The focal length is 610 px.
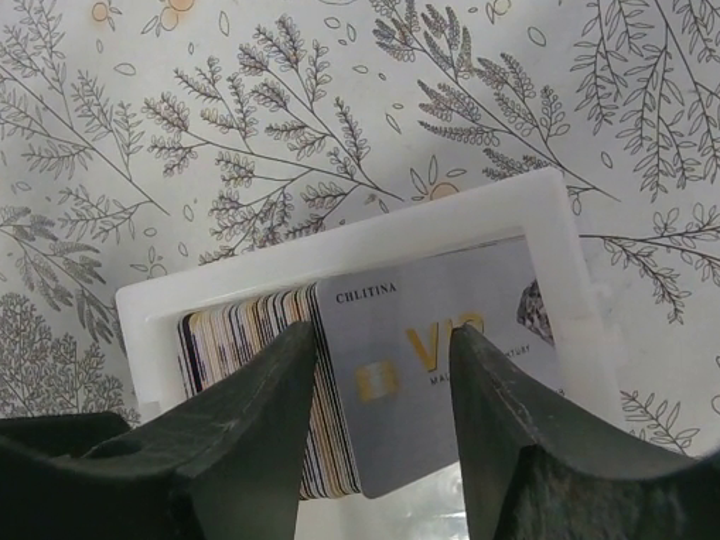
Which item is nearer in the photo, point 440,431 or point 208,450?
point 208,450

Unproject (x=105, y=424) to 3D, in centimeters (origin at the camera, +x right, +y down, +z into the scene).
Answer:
(-9.9, 6.0, 24.2)

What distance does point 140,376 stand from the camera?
0.546 feet

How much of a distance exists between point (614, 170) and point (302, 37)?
0.124 m

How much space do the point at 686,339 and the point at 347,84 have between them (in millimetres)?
145

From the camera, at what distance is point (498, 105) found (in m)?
0.205

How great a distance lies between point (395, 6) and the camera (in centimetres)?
21.7

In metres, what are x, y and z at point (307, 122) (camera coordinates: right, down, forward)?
(-0.019, -0.056, 0.231)

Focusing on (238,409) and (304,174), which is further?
(304,174)

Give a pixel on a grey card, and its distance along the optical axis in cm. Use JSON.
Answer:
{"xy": [409, 341], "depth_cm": 14.7}

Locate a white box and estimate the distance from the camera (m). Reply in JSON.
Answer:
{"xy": [345, 245], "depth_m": 0.141}

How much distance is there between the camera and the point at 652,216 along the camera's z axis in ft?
0.618

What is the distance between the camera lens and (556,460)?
6.4 centimetres

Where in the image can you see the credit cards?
(248,341)

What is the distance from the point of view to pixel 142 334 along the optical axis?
16.6 cm

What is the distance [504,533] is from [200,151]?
0.206 m

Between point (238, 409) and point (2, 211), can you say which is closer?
point (238, 409)

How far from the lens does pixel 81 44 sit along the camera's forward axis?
0.270 metres

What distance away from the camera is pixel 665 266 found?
188 mm

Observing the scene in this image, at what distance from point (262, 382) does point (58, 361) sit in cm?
21.8
